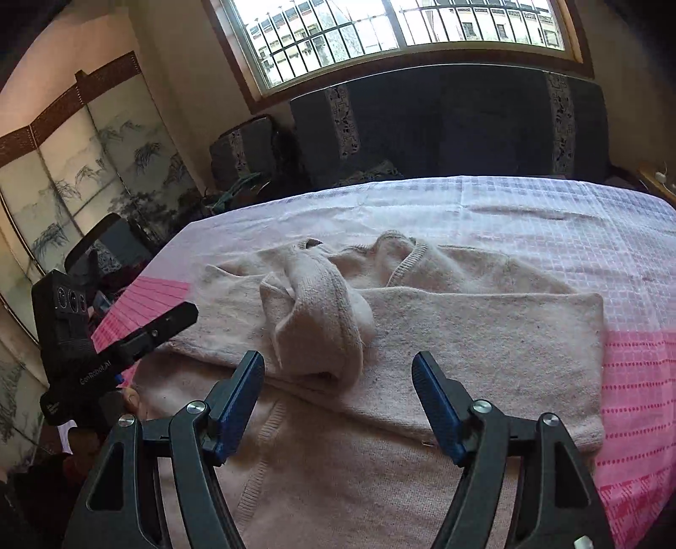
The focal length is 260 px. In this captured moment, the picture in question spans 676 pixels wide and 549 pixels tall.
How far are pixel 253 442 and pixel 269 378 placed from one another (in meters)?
0.055

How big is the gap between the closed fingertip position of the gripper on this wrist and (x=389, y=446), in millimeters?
72

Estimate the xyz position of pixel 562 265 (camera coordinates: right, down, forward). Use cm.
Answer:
(23.4, -2.4, 19.8)

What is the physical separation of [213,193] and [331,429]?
5.511 feet

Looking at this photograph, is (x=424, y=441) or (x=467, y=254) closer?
(x=424, y=441)

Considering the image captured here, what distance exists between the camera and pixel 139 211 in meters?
1.435

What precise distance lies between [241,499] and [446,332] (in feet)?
0.662

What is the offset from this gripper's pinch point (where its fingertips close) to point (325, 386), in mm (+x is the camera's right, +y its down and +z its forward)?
(-10, 33, 50)

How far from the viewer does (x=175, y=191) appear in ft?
5.238

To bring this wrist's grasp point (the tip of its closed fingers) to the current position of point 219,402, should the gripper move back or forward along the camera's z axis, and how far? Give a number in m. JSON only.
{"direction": "back", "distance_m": 0.052}

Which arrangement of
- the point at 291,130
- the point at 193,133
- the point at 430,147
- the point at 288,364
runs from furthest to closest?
the point at 193,133, the point at 291,130, the point at 430,147, the point at 288,364

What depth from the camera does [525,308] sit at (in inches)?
6.99

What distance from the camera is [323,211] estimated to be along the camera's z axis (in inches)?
16.49

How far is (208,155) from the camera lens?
163.5 centimetres

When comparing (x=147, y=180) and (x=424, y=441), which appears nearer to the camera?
(x=424, y=441)

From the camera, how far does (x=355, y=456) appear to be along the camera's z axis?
0.144 meters

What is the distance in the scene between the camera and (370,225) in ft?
1.136

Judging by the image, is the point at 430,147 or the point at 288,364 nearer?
the point at 288,364

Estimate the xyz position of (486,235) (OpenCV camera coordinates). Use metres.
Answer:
(0.171, -0.063, 0.265)

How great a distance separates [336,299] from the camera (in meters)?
0.166

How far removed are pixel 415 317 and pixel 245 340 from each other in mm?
155

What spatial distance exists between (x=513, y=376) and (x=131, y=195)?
6.983 feet

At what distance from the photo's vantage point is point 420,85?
792 mm

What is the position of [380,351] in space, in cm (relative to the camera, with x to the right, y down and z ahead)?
(3.2, 4.8, 19.4)

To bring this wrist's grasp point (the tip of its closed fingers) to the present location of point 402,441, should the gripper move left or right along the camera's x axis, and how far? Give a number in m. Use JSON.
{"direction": "right", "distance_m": 0.039}

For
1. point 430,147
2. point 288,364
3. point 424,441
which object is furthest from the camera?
point 430,147

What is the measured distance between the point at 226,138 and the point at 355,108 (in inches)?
33.95
